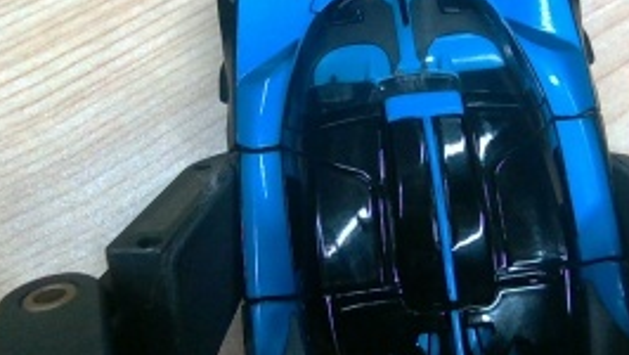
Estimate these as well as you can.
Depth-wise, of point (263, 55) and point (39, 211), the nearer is point (263, 55).
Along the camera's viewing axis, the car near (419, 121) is 0.077 metres out.
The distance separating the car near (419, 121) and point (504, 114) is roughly 0.014 metres.
